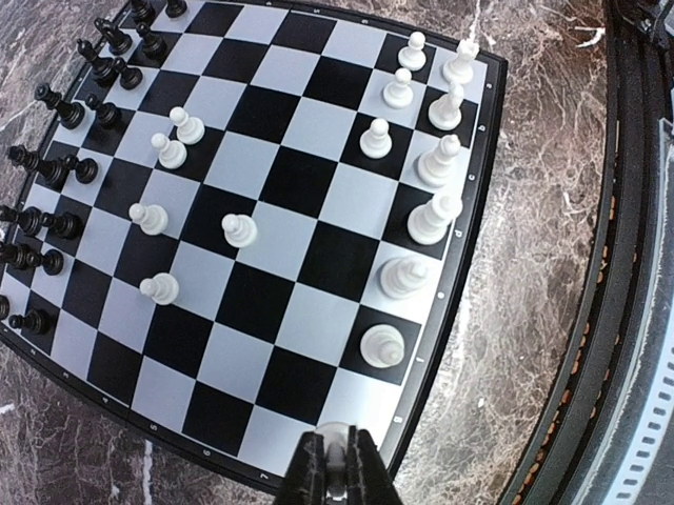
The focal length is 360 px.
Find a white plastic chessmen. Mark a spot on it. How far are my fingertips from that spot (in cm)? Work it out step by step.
Where the fingertips would meet: at (336, 445), depth ≈ 9.2 cm
White plastic chessmen: at (382, 344), depth ≈ 15.2 cm
Ahead = object depth - fingertip depth = 15.2 - 9.2 = 6.0 cm
Right of the fingertips ≈ 2.1 cm
Down from the fingertips ≈ -1.5 cm
Distance = √(ahead² + right² + down²) = √(6.0² + 2.1² + (-1.5)²) = 6.5 cm
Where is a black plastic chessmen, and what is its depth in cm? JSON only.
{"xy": [71, 113], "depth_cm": 17.8}
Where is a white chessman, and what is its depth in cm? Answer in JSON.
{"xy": [151, 218], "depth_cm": 16.6}
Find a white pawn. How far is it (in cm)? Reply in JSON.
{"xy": [191, 126], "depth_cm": 17.3}
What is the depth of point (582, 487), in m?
0.16
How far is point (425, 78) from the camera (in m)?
0.18
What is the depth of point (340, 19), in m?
0.19
